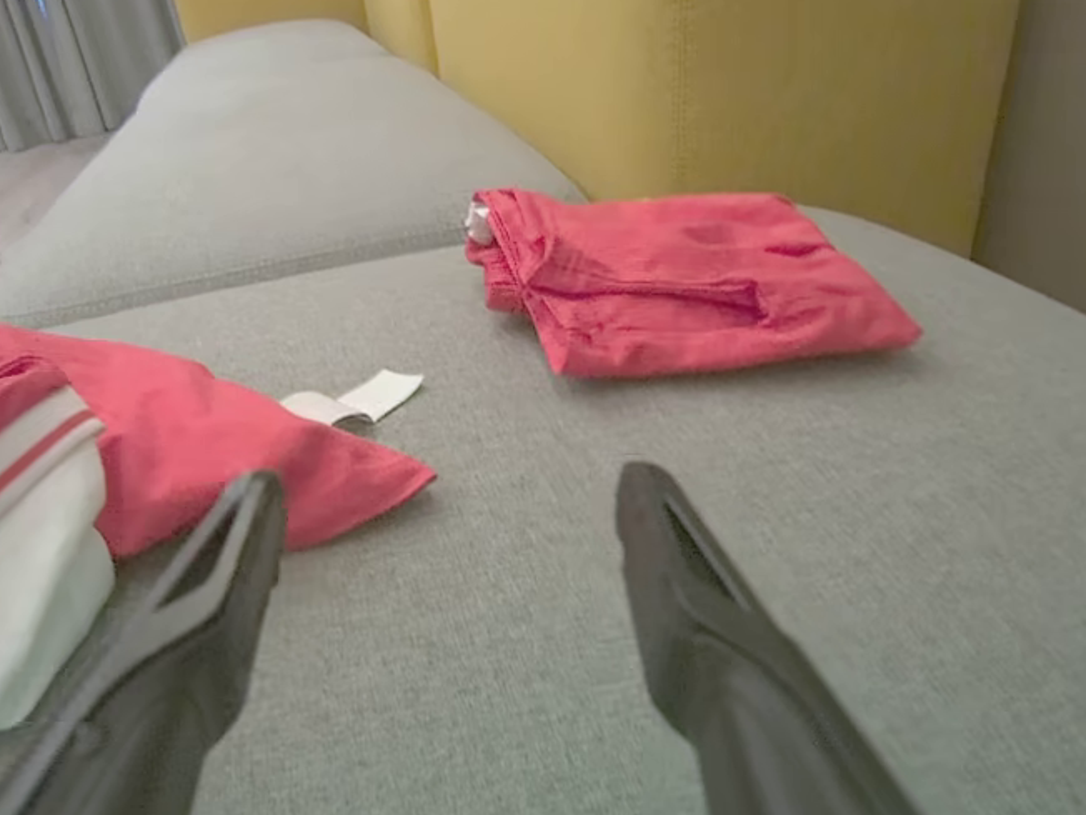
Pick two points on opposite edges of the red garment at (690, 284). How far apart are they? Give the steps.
True size ≈ 16.3 cm
Edge pixels: (485, 282), (881, 287)
Size in pixels = √((881 − 485)² + (287 − 282)²) = 396 px
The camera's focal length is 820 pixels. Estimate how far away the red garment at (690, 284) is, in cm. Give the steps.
Distance = focal length × true size / size in pixels = 820 × 16.3 / 396 = 33.8 cm
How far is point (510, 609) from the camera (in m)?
0.241
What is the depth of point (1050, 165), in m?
0.647
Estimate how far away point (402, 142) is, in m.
0.850
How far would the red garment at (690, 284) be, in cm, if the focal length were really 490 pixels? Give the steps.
Distance = focal length × true size / size in pixels = 490 × 16.3 / 396 = 20.2 cm
